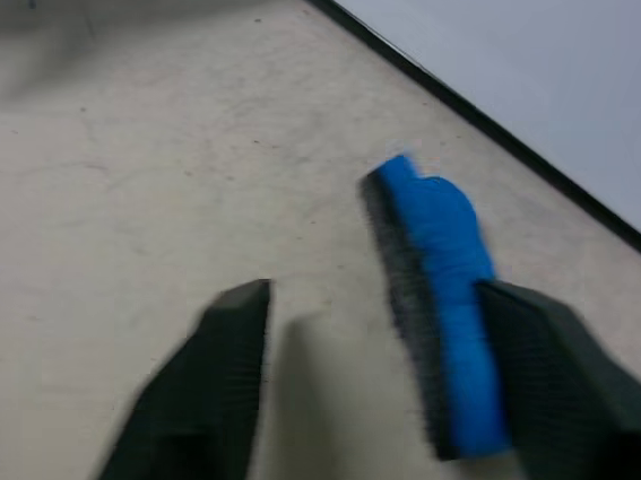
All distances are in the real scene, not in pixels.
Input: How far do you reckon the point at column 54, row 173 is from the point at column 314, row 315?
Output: Estimated: 3.7in.
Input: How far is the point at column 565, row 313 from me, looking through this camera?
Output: 3.0in from the camera.
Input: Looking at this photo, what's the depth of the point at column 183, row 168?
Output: It's roughly 5.7in from the lens.
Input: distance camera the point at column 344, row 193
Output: Estimated at 5.6in.
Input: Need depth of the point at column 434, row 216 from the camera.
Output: Around 4.4in.
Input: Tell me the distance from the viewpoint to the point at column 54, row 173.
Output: It's roughly 5.4in from the lens.
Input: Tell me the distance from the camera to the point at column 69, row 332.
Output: Close to 4.3in.
